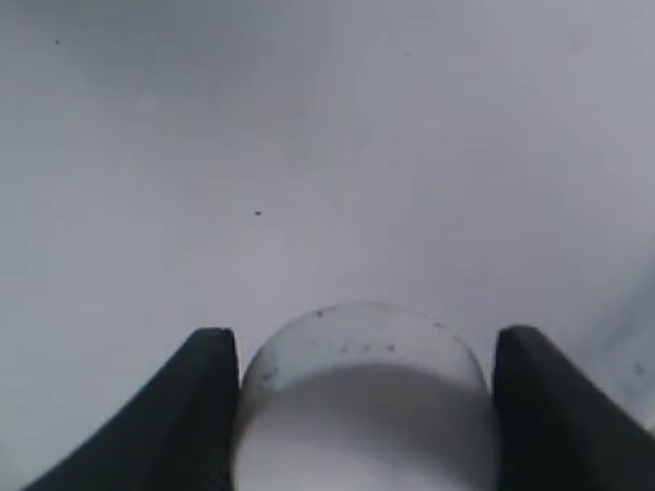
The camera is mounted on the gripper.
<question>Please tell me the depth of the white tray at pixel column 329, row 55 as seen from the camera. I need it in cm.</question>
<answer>18.0</answer>
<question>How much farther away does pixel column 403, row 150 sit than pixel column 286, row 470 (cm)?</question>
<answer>9.5</answer>
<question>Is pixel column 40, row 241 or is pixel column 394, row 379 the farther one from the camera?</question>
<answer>pixel column 40, row 241</answer>
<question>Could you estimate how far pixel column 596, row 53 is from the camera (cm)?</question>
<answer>17.3</answer>
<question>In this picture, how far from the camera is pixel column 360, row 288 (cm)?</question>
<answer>17.6</answer>
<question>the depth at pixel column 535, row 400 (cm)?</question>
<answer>9.9</answer>
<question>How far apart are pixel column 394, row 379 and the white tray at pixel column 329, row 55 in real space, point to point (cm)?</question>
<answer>9.9</answer>
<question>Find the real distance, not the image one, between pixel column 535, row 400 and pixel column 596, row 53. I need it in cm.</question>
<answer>10.3</answer>
